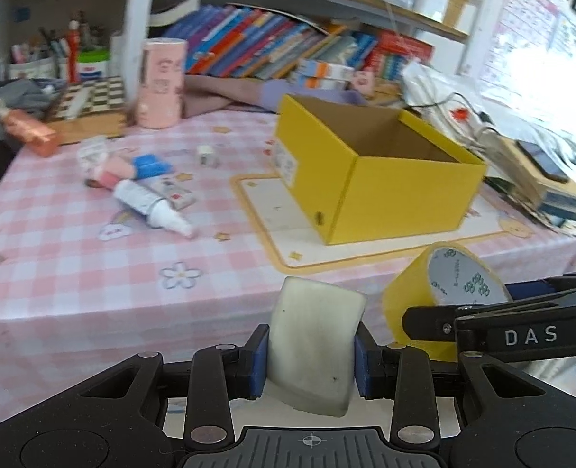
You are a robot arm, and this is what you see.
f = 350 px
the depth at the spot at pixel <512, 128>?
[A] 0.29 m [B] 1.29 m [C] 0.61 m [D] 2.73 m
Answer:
[B]
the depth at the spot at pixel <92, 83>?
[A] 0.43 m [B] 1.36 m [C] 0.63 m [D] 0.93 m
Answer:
[C]
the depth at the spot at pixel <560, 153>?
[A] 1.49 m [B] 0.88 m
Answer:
[A]
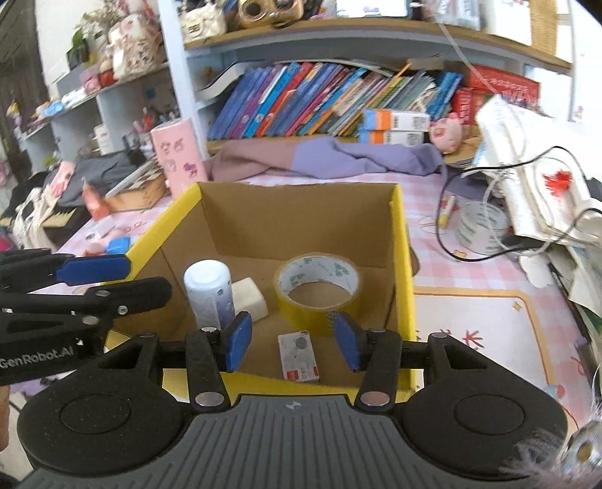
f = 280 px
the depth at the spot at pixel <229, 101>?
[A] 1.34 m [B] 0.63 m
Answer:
[B]
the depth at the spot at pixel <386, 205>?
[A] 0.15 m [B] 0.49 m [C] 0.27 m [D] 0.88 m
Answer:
[C]
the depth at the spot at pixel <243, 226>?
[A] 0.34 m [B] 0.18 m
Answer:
[A]
